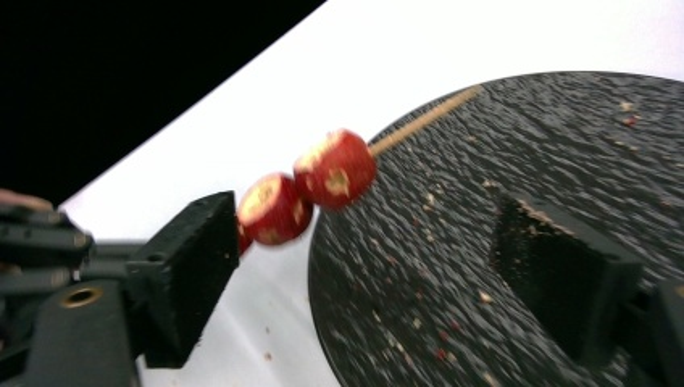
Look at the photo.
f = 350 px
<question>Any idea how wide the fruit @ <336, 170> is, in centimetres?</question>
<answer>3.1 cm.</answer>
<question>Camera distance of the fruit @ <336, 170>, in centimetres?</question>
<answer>12.7 cm.</answer>
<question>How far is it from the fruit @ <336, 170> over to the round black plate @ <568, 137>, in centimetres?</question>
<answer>13.3 cm.</answer>
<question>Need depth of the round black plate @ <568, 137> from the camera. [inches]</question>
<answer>7.1 in.</answer>
